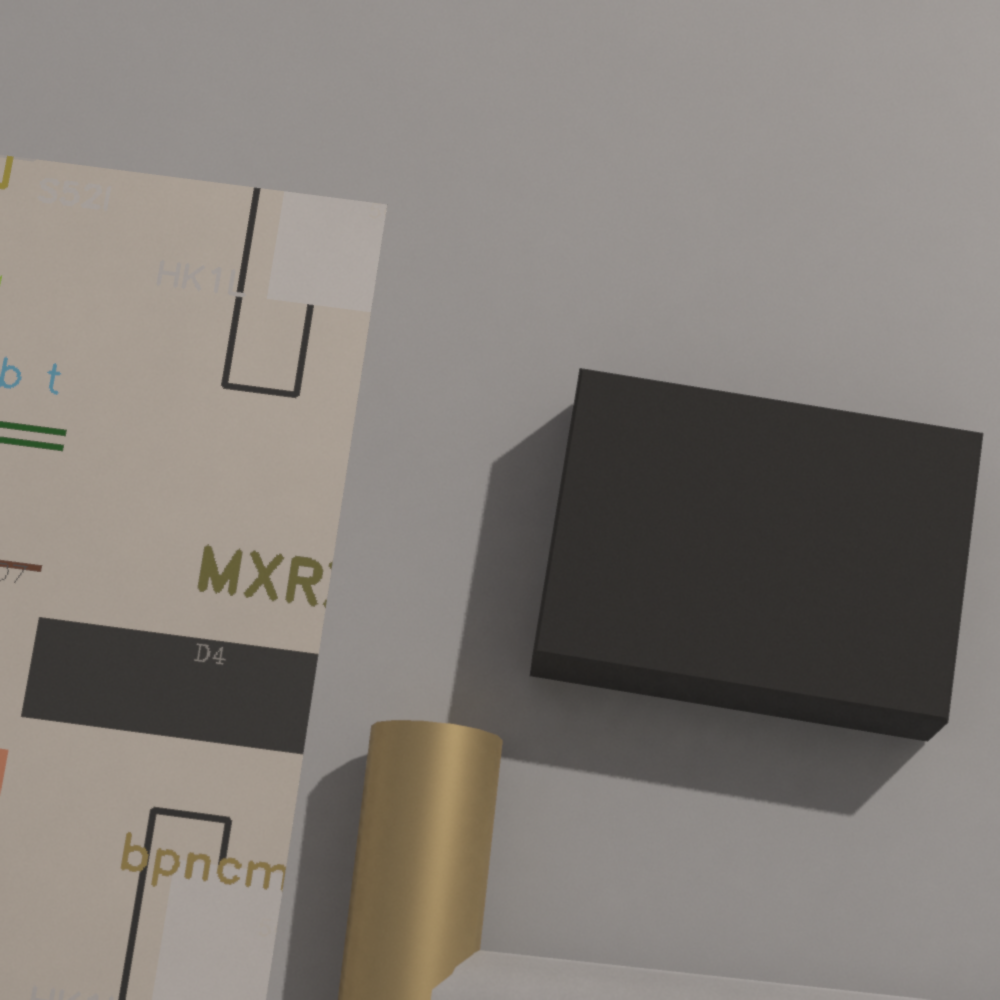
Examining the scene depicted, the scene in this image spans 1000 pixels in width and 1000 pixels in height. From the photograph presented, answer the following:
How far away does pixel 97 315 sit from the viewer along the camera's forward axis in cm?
55.8

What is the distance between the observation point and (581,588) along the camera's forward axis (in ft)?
1.701

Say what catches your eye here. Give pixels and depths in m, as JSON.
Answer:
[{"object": "box", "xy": [759, 555], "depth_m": 0.521}]

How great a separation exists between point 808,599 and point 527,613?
0.062 metres

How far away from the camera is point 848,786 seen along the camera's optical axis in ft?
1.753

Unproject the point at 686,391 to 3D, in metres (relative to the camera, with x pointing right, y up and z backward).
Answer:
(0.038, 0.022, -0.529)

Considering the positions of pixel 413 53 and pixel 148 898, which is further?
pixel 413 53

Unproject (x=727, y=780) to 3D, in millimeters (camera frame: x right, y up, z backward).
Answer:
(47, -58, -534)

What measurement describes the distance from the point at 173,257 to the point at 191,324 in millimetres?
16

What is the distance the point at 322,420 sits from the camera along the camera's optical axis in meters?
0.553

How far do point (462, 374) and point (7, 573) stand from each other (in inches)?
4.17

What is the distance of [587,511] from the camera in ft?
1.714

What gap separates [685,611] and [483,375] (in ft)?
0.246

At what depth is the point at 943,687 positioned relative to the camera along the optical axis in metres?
0.514

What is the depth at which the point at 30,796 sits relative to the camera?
0.531 meters

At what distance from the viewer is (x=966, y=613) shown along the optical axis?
544mm

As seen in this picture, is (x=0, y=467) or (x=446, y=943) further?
(x=0, y=467)
